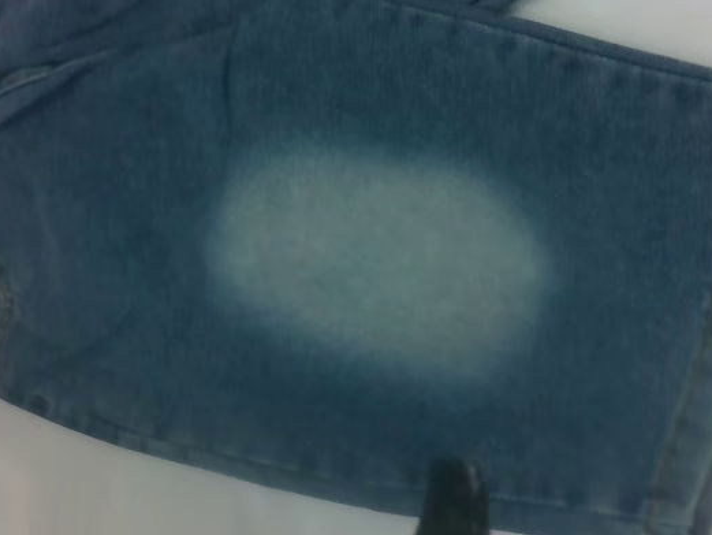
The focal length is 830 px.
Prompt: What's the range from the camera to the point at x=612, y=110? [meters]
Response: 0.349

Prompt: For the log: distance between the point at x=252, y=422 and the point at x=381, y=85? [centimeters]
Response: 17.1

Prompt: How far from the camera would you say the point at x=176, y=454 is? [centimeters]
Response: 41.7

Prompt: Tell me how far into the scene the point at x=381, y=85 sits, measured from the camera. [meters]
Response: 0.393

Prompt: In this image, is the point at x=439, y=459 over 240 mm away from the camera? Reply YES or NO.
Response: YES.

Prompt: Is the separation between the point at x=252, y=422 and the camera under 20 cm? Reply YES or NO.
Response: NO.

